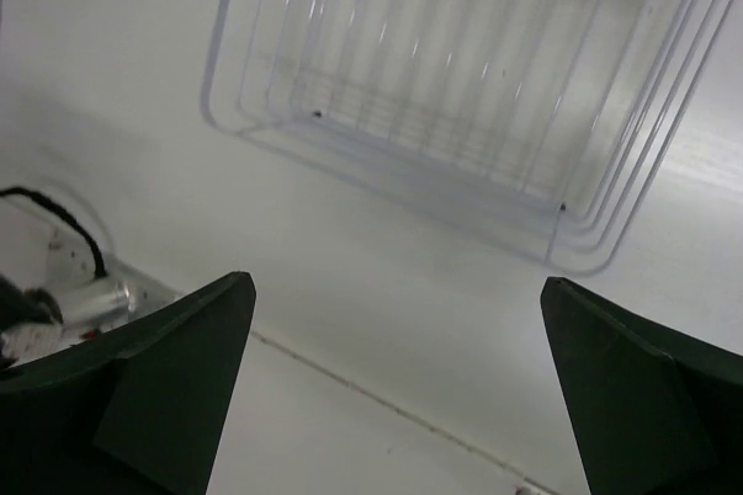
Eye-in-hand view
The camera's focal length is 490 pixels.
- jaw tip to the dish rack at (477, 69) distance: 29.2 centimeters.
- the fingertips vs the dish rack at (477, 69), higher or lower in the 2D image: Lower.
